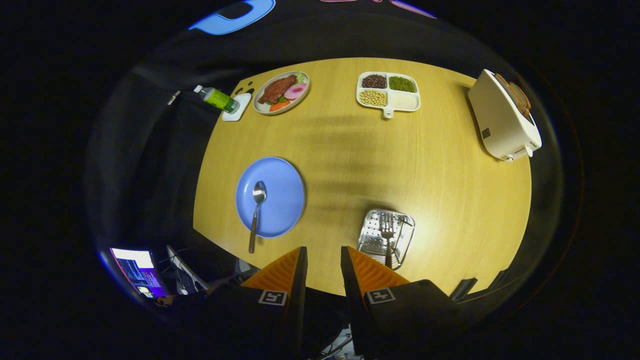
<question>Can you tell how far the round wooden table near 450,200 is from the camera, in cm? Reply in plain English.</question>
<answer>The estimated depth of the round wooden table near 450,200 from the camera is 25.4 cm.</answer>
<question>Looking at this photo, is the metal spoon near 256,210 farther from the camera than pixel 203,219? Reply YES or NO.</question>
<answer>NO</answer>
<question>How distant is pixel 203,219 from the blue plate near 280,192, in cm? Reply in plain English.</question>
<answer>The distance from the blue plate near 280,192 to pixel 203,219 is 38.6 cm.</answer>
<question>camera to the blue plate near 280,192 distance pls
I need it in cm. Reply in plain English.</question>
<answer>In this image, the depth of the blue plate near 280,192 is roughly 37.5 cm.</answer>
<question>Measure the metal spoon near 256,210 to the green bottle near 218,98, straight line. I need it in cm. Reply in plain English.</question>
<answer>Straight-line distance, the metal spoon near 256,210 to the green bottle near 218,98: 45.5 cm.</answer>
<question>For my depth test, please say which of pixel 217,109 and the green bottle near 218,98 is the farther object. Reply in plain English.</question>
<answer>Of pixel 217,109 and the green bottle near 218,98, the one with the larger depth is pixel 217,109.</answer>
